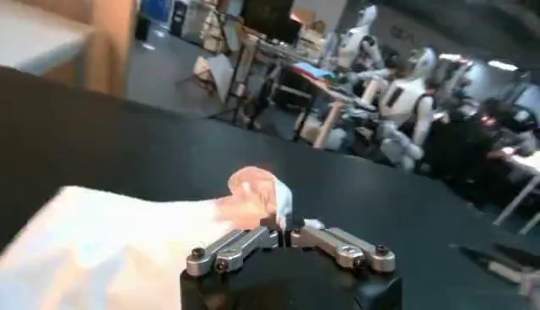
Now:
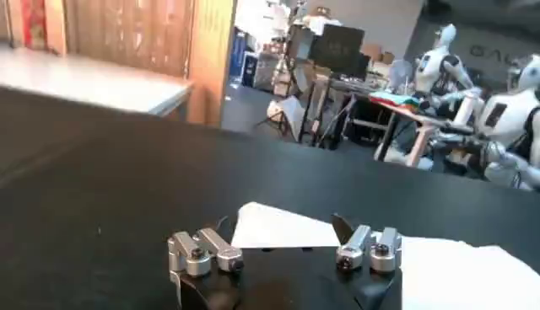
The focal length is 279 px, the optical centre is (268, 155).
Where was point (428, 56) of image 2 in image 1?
[351, 33]
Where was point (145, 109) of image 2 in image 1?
[12, 64]
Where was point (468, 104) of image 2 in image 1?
[373, 86]
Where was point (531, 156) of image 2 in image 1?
[413, 135]
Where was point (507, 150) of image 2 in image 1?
[398, 129]
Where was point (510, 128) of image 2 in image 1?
[403, 110]
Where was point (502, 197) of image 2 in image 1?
[370, 175]
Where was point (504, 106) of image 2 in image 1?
[402, 90]
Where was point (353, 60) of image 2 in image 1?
[281, 26]
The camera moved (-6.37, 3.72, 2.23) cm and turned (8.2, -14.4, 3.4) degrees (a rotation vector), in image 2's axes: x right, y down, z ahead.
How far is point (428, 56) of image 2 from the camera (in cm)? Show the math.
Match in image 1: (351, 33)
Lens distortion: small
Corrected for the turn = (351, 33) rotated by (-8.2, 14.4, -3.4) degrees = (421, 61)
Disparity in x = 421 − 428 = -7 px, too small to triangulate
Estimated depth ≈ 283.7 cm
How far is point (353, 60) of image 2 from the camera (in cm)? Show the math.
Match in image 1: (281, 26)
Lens distortion: small
Corrected for the turn = (281, 26) rotated by (-8.2, 14.4, -3.4) degrees = (344, 65)
Disparity in x = 344 − 353 = -9 px, too small to triangulate
Estimated depth ≈ 220.0 cm
